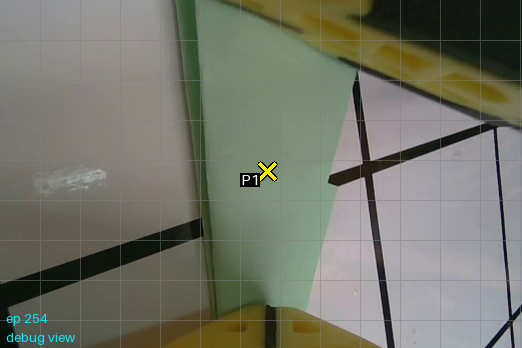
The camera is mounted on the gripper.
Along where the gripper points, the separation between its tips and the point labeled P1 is 2.0 cm.
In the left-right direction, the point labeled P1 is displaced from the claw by 0.1 cm to the left.
